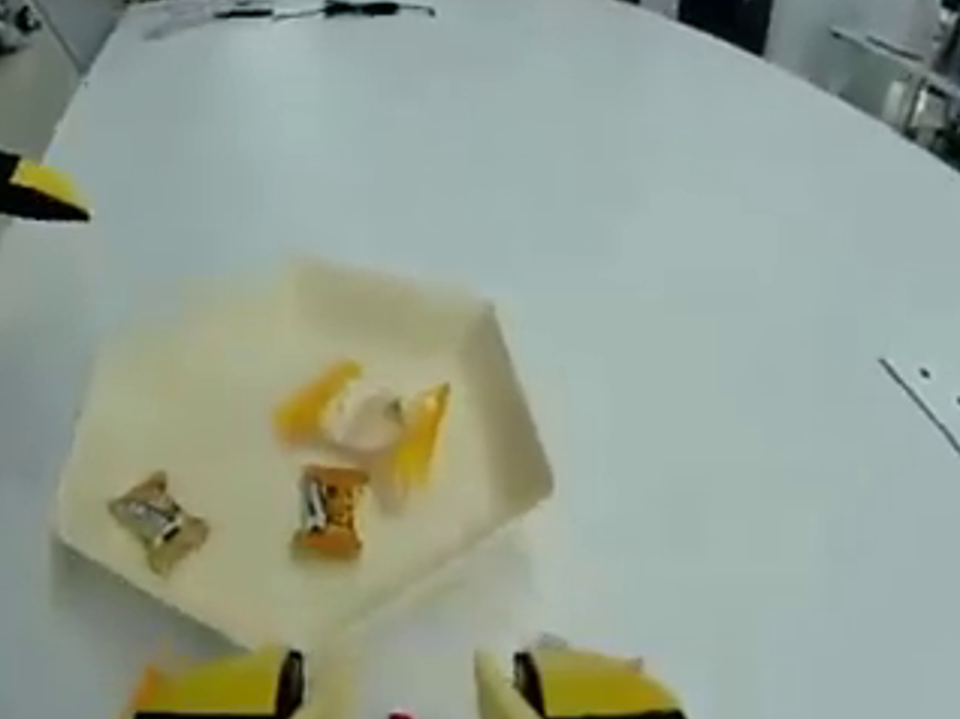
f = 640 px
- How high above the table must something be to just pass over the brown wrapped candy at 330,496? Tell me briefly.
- Its top is 1.7 cm up.
